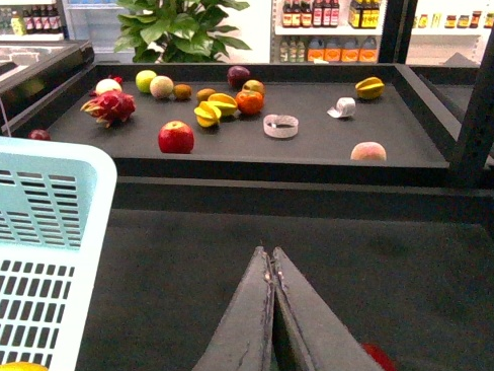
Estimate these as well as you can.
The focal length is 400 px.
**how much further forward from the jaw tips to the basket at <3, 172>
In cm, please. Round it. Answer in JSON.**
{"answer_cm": 29}

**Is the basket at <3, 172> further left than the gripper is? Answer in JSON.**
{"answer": true}

